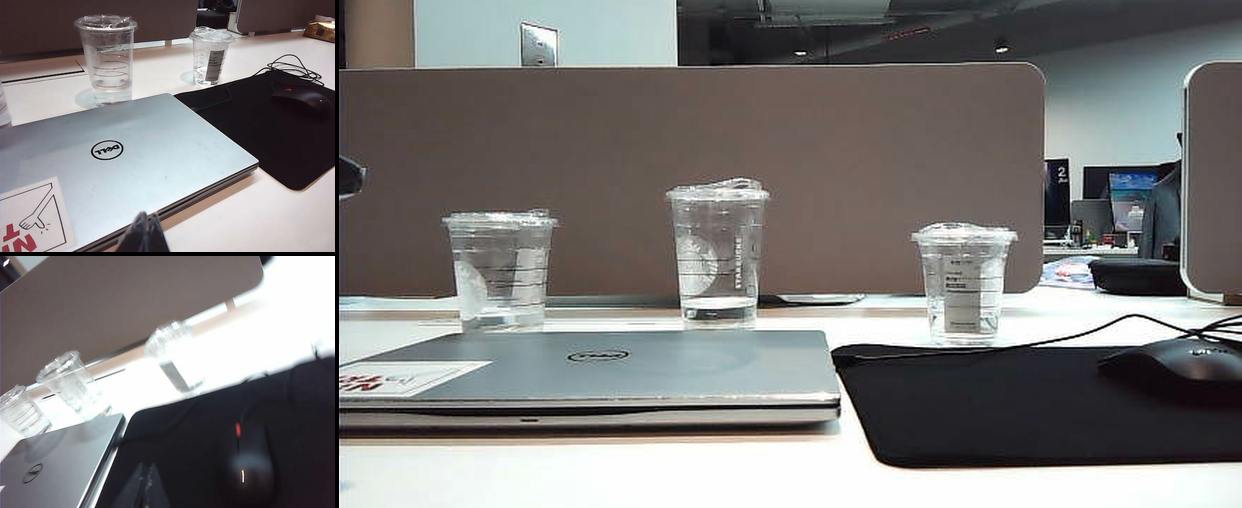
sideways offset of the mouse at (250, 463) from fingertips ... 3.4 in right.
